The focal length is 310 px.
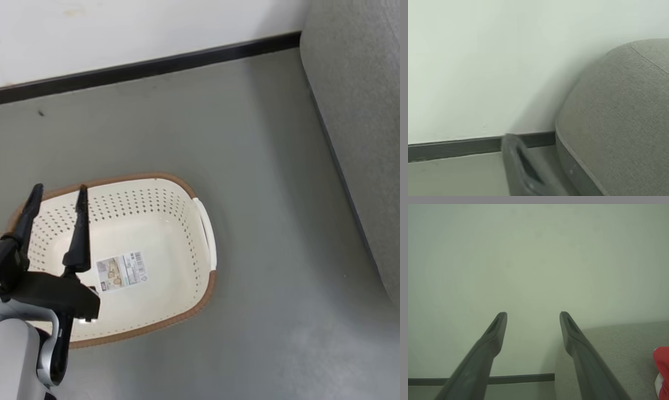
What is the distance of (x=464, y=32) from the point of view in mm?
483

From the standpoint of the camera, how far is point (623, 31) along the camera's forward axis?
677 millimetres

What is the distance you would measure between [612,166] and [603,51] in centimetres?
24.1

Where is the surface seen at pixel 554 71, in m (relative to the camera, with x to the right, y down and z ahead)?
(0.029, -0.052, 0.647)

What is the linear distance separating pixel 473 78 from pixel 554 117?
0.258 metres

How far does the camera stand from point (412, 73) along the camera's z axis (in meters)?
0.471

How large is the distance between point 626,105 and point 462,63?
10.68 inches

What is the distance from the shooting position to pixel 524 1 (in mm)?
514

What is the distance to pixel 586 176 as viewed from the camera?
60.0 cm

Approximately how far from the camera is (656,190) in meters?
0.505

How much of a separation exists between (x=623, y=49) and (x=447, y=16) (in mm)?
313

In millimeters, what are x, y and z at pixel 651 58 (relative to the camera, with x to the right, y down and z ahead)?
(173, -61, 567)

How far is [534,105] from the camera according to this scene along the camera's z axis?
683 mm

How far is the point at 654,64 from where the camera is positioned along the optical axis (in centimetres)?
55.5

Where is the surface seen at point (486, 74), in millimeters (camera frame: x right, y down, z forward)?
(-92, -44, 558)

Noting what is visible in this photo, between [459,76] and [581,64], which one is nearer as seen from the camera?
[459,76]

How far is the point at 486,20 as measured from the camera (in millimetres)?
494

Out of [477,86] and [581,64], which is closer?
[477,86]

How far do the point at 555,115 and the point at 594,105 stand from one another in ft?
0.524

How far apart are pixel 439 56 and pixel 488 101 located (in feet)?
0.506
